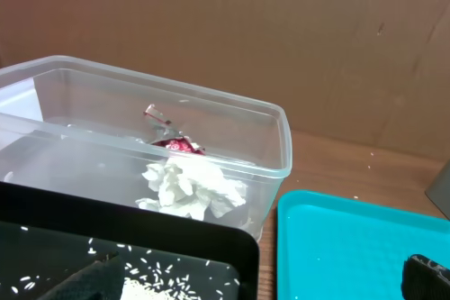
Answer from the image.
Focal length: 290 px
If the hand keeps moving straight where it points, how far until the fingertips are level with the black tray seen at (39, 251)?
120 mm more.
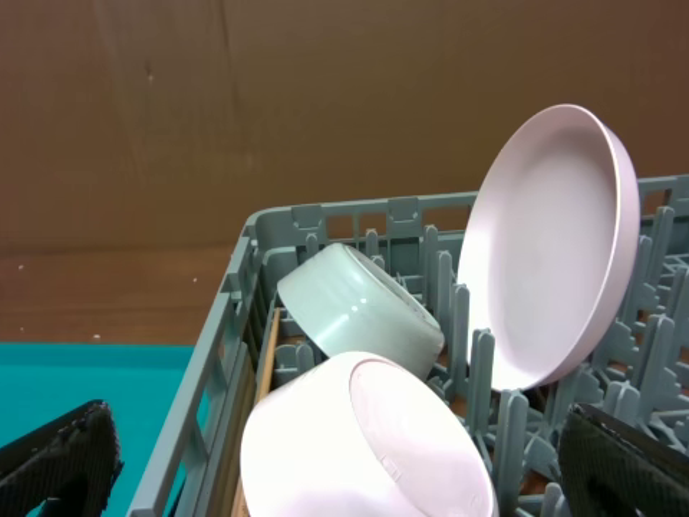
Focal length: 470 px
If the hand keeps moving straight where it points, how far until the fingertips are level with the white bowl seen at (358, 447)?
47 mm more.
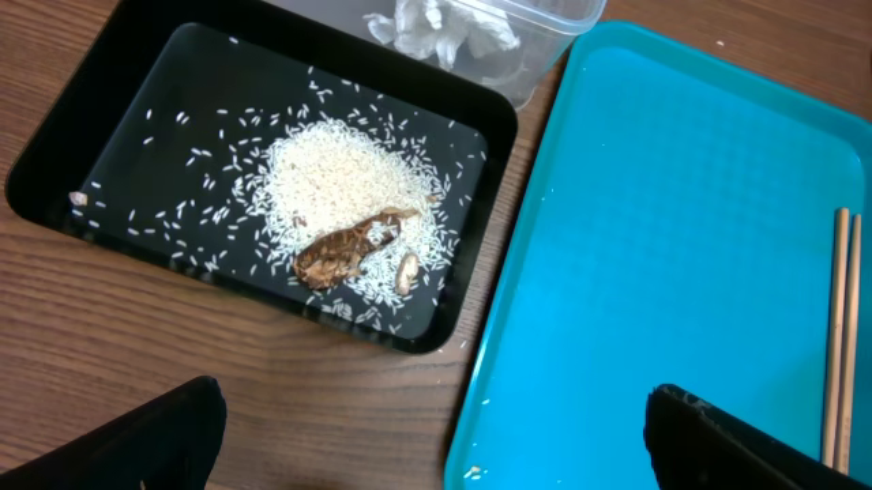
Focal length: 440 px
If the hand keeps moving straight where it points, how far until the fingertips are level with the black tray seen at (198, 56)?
273 mm more.
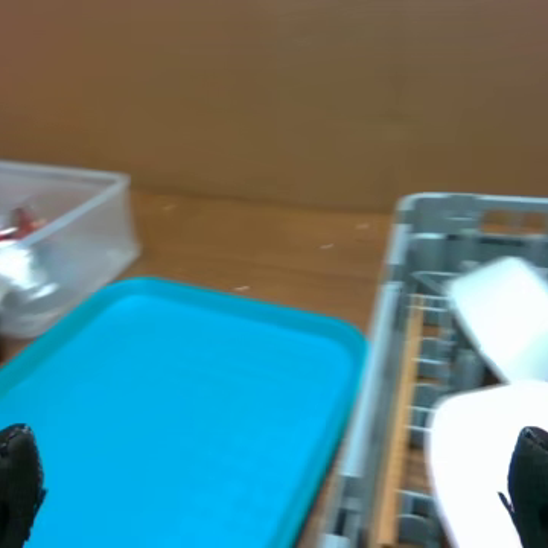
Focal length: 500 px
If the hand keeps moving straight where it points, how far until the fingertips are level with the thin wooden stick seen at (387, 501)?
145 mm more.
